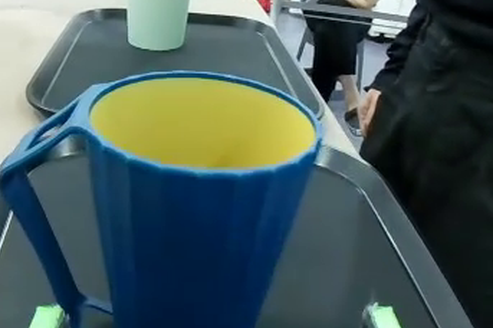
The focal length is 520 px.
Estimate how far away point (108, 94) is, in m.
0.17
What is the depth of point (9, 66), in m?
0.52
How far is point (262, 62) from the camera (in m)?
0.58
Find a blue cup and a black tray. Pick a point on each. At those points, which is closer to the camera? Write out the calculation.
Blue cup: pixel (193, 148), depth ≈ 19.9 cm
Black tray: pixel (94, 55), depth ≈ 55.3 cm
Comparison: 19.9 < 55.3
Answer: blue cup
